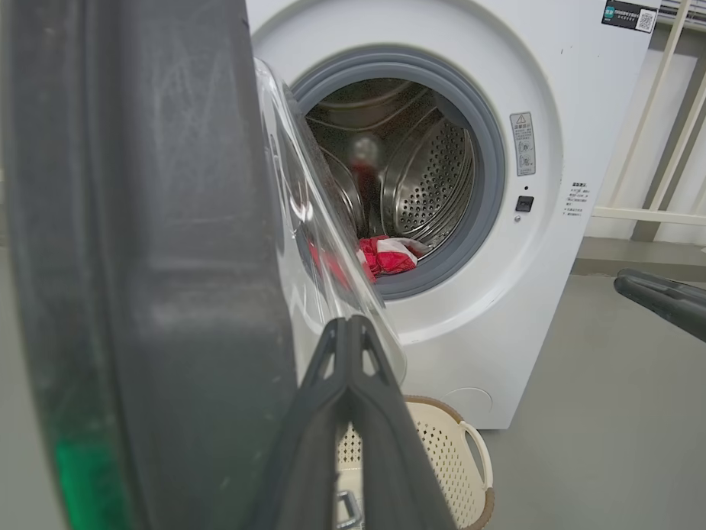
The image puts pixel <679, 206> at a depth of 110 cm.
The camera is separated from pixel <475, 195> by 51 cm.
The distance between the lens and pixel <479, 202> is 50 cm.
